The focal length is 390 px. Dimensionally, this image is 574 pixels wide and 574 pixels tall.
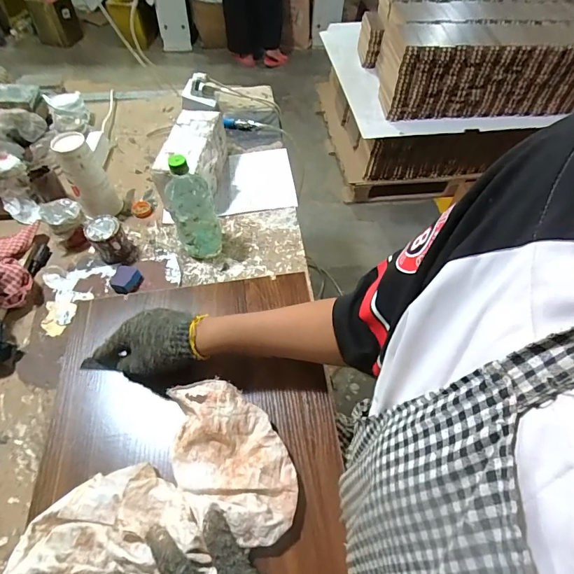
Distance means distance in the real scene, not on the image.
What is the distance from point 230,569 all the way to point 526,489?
0.288m

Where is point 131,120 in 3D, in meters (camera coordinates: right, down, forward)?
(-0.433, -0.464, 1.087)

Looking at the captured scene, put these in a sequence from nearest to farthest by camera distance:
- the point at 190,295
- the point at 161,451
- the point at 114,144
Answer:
1. the point at 161,451
2. the point at 190,295
3. the point at 114,144

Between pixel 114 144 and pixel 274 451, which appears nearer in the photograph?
pixel 274 451

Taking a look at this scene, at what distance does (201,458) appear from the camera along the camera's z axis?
41.2cm

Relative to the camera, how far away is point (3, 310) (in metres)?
0.683

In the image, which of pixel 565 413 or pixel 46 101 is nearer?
pixel 565 413

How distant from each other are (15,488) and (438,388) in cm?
60.4

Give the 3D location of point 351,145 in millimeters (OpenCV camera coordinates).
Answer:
(358, -784, 2154)

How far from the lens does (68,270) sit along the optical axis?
77.8cm

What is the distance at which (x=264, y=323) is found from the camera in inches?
17.39

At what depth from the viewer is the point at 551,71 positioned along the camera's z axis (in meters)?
1.687

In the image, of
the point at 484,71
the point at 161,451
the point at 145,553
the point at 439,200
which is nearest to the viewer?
the point at 145,553

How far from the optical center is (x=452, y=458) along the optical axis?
214 mm

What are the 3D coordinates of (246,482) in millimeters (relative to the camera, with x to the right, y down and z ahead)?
(-41, 199, 396)

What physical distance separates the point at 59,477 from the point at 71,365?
14.3 centimetres

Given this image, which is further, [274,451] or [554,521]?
[274,451]

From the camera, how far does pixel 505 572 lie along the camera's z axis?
177 millimetres

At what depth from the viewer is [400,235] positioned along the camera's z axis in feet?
6.119

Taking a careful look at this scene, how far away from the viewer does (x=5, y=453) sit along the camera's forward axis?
1.880 feet

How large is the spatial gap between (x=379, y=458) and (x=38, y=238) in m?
0.847

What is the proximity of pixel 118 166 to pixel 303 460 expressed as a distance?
2.850 feet

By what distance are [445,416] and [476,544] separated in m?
0.063
